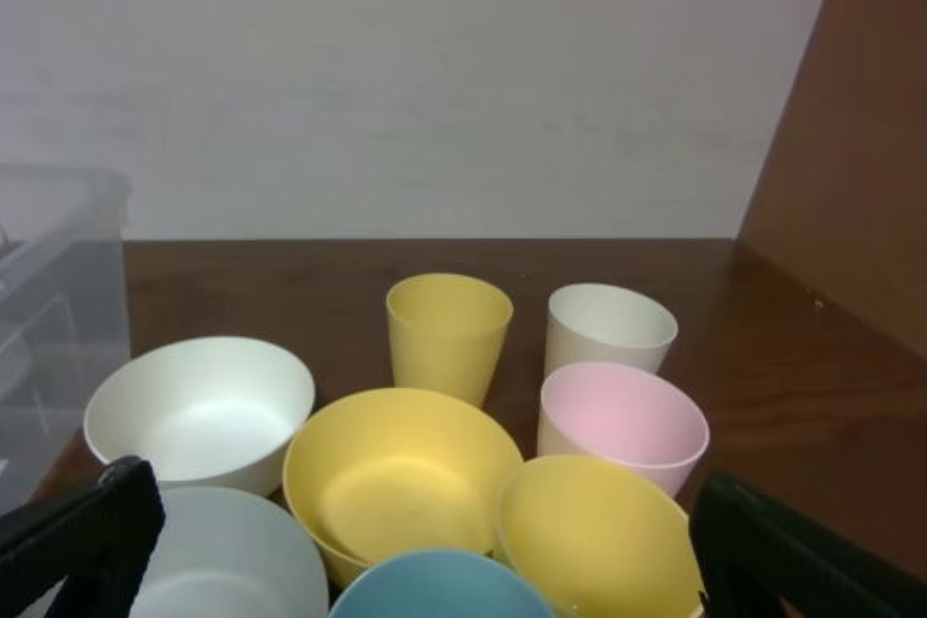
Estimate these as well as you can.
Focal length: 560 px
Let me know if the yellow bowl seen at (x=400, y=457) or the white bowl seen at (x=203, y=409) is nearer to the fingertips. Answer in a sentence.
The yellow bowl is the nearer one.

What is the lateral distance, with direction, from the gripper tips to the pink cup seen at (x=618, y=414)? A rough figure will do. Tell me briefly.
Looks like 11 centimeters right.

Robot self-check: advance 10 centimeters in gripper direction; still short of the light blue cup seen at (x=435, y=582)?
Nope

How far should I advance the hand so its fingertips are level with the pink cup seen at (x=618, y=414)? A rough figure will do. Tell me briefly.
About 18 centimeters.

Seen from my wrist camera, is the light blue cup seen at (x=435, y=582) above or below my line, and how far? A rough figure will do. Answer in a sentence.
Go 10 centimeters down.

